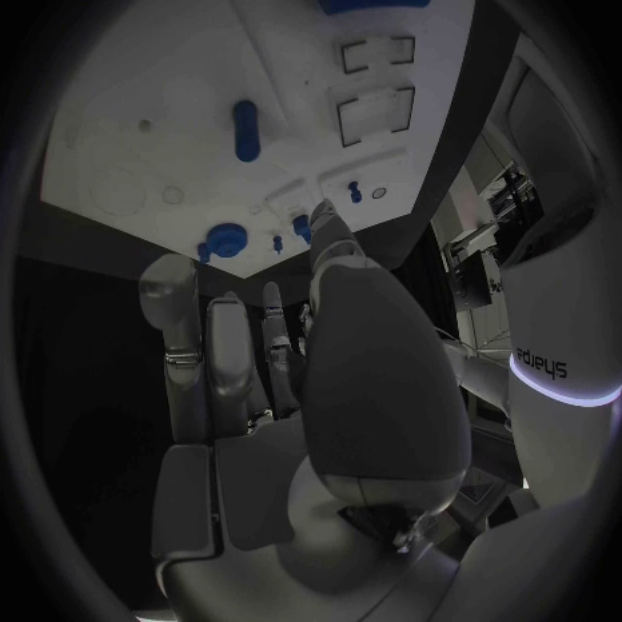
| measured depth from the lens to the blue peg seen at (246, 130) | 0.086 m |
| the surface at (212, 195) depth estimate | 0.161 m |
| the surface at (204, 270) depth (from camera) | 0.311 m |
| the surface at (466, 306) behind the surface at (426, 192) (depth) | 1.026 m |
